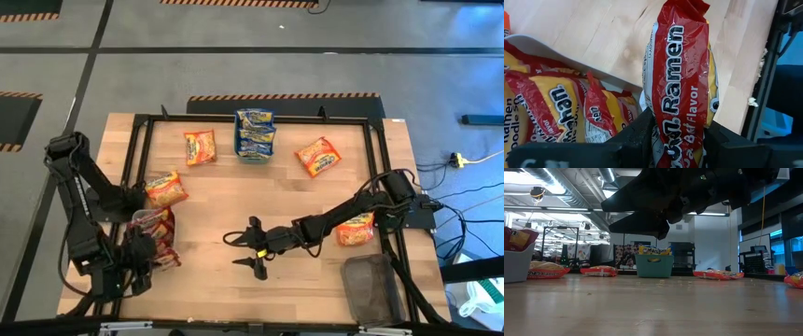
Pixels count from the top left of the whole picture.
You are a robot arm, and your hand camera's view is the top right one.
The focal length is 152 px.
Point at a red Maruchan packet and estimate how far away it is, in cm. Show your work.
Pixel: (680, 88)
Edges: (643, 85), (717, 82)
Size in pixels = sqrt((717 - 643)**2 + (85 - 82)**2) = 74 px
True size ~ 3.8 cm
Depth = focal length * true size / size in pixels = 152 * 3.8 / 74 = 7.8 cm
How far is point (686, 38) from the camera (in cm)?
7.3
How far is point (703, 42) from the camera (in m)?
0.072
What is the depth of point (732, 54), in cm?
29.2
